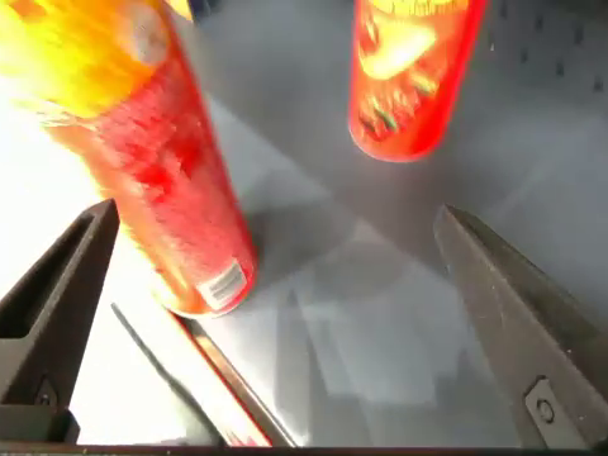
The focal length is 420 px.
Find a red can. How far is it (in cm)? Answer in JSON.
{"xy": [413, 33], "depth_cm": 22.8}
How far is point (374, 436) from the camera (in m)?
0.219
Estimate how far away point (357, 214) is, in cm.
29.8
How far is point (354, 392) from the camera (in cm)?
23.3
